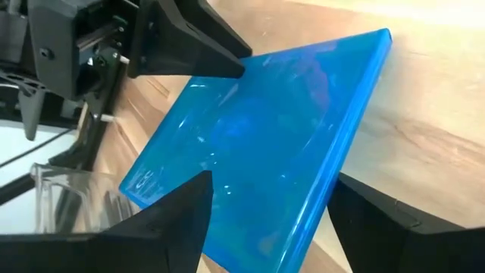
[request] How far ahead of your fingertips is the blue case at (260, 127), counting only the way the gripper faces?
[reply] approximately 3.9 centimetres
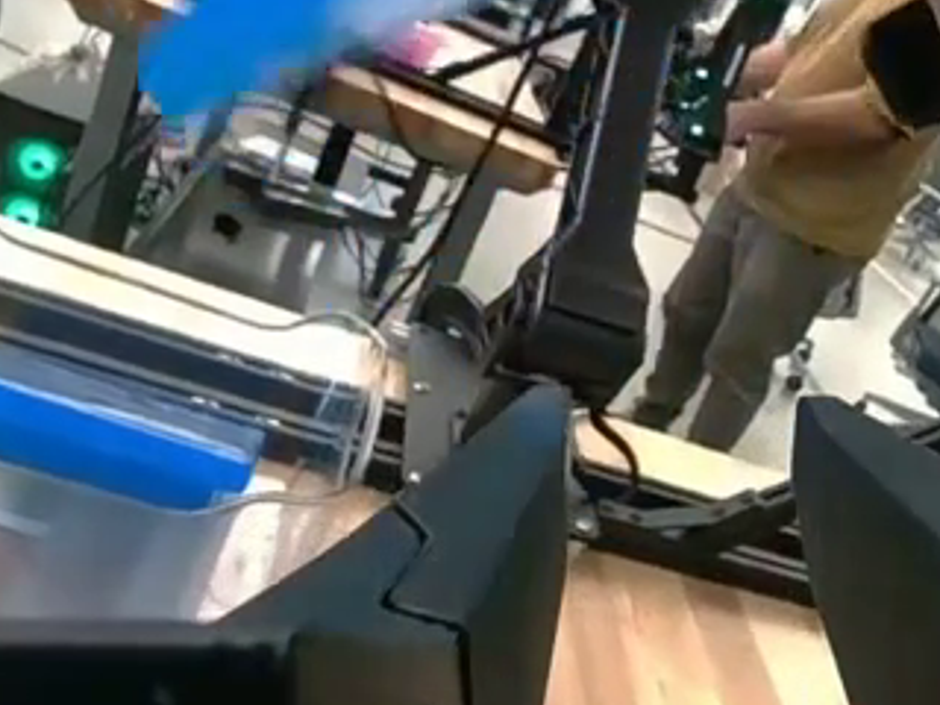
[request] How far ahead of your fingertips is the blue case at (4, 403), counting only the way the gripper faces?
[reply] approximately 20.3 centimetres
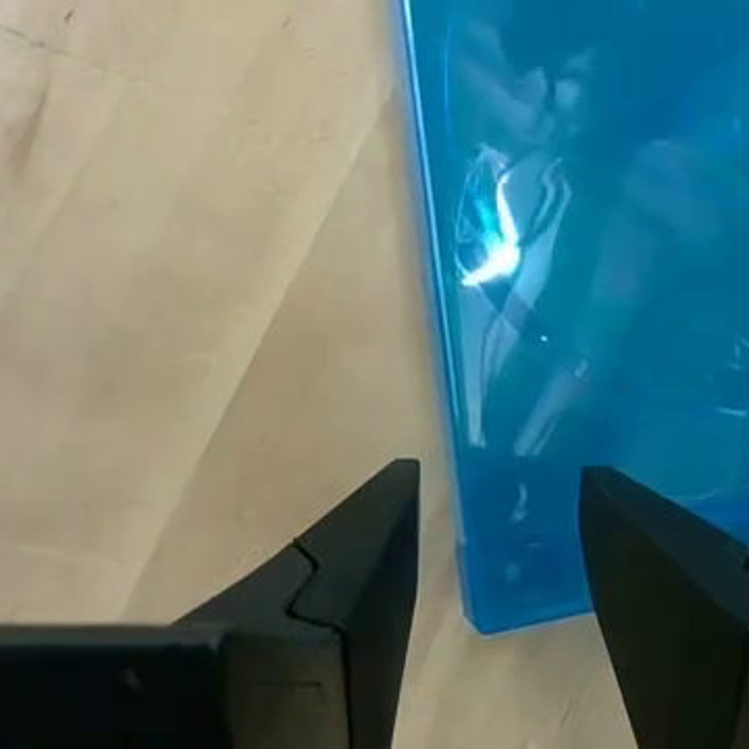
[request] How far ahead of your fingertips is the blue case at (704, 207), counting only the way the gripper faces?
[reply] approximately 5.4 centimetres
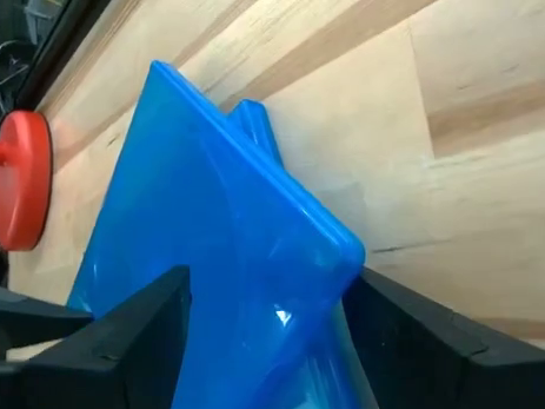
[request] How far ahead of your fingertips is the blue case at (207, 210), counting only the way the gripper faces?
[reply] approximately 2.5 centimetres
